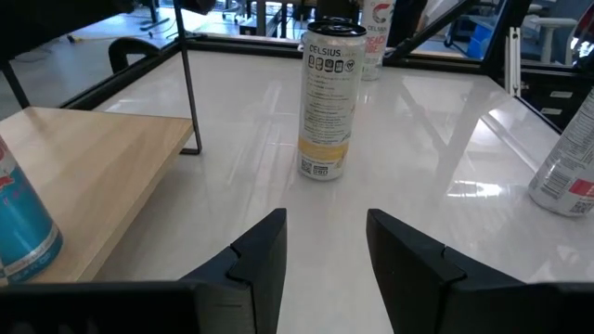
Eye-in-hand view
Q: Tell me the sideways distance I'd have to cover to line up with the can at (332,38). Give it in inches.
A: 0.7 to the right
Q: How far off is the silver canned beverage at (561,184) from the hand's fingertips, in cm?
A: 32.7
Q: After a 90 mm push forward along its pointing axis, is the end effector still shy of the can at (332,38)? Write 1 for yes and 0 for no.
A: 1
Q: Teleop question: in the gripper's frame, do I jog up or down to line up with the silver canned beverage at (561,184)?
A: down
